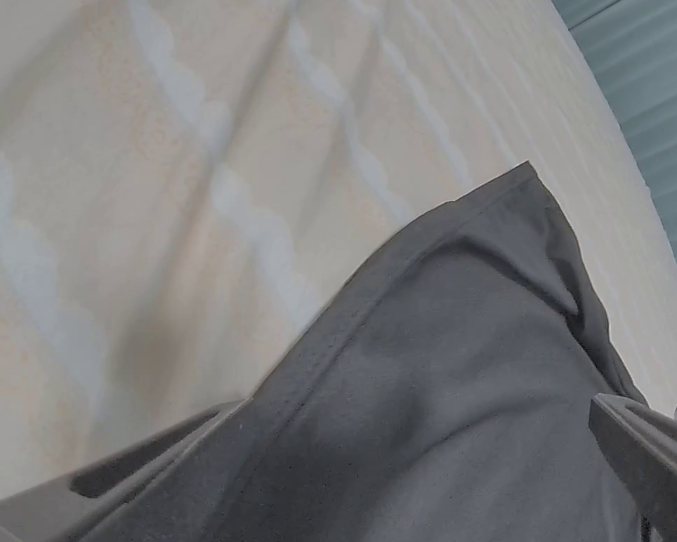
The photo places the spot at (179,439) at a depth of 8.6 cm.
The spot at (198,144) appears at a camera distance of 12.8 cm.
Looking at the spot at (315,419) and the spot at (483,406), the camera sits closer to the spot at (315,419).
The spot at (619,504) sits 24.7 cm from the camera.
